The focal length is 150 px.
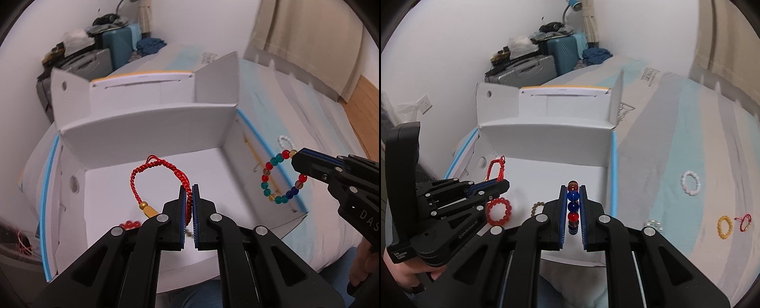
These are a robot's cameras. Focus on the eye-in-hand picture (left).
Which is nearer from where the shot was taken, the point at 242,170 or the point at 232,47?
the point at 242,170

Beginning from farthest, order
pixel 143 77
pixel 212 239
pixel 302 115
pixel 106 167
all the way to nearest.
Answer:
pixel 302 115 → pixel 143 77 → pixel 106 167 → pixel 212 239

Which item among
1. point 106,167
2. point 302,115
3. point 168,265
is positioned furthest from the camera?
point 302,115

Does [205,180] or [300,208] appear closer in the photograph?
[300,208]

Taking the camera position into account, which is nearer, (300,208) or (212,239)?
(212,239)

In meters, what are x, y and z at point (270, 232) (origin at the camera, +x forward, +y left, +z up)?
(0.062, -0.045, -0.041)

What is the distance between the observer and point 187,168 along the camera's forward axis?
30.3 centimetres

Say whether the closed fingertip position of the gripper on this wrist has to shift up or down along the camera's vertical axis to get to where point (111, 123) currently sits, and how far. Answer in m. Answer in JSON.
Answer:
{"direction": "up", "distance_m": 0.087}

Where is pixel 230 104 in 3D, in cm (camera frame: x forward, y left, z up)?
(26.3, -8.1, 10.1)

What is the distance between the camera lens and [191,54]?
851mm

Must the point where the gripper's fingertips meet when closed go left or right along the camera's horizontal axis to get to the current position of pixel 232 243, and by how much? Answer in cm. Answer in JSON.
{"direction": "right", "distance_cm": 2.2}

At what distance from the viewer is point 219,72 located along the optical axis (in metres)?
0.30

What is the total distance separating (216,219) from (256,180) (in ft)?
0.65

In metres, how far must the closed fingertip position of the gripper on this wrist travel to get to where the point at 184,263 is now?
0.15

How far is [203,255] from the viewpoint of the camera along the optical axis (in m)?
0.20

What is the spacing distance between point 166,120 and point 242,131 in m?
0.14

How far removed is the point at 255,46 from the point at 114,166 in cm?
119.7

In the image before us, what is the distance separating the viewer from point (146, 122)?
231 mm

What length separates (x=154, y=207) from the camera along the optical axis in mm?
244

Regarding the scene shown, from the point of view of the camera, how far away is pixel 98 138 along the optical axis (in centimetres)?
21.7

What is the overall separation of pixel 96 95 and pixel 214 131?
365 millimetres

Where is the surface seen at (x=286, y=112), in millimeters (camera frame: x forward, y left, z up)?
(552, -461, 204)

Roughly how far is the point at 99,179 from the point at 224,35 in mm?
1272

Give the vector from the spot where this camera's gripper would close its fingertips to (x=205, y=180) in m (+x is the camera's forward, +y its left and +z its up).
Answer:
(0.159, -0.035, -0.016)

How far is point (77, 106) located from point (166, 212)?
33.1 centimetres

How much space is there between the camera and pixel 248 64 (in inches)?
35.13

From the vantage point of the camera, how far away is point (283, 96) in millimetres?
681
